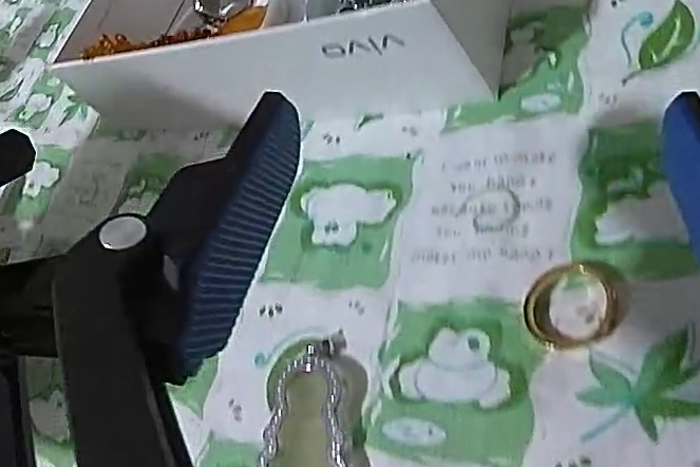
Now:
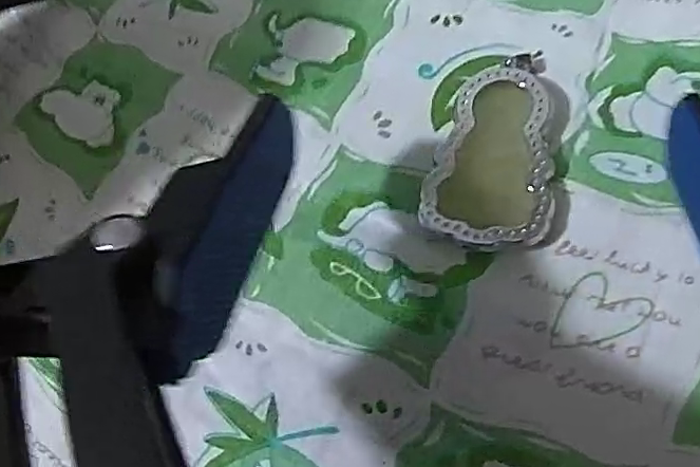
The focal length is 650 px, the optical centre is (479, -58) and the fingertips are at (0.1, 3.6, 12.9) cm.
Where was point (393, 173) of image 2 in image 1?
[248, 448]
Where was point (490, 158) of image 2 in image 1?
[309, 432]
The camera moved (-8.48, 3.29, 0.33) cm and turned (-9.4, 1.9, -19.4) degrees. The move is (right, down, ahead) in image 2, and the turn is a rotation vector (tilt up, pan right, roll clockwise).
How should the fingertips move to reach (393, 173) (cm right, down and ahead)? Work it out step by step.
In image 1: (248, 448)
Lens distortion: too large to triangulate
Depth ≈ 13.8 cm
Right of the camera ≈ -1.9 cm
Down from the camera ≈ 5.2 cm
Offset = (right, down, depth) - fingertips = (-1.9, 5.2, 13.8) - (0.1, 3.6, 12.9) = (-2.0, 1.6, 0.9) cm
Between the fingers? maybe
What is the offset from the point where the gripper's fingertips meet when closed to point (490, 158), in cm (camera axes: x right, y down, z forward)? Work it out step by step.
In image 1: (309, 432)
Lens distortion: too large to triangulate
Depth ≈ 13.4 cm
Right of the camera = (x - centre x) · depth / focal length = (490 - 479) · 13.4 / 650 = 0.2 cm
Down from the camera = (y - centre y) · depth / focal length = (158 - (-58)) · 13.4 / 650 = 4.5 cm
Offset = (right, down, depth) - fingertips = (0.2, 4.5, 13.4) - (0.1, 3.6, 12.9) = (0.1, 0.9, 0.5) cm
Between the fingers? maybe
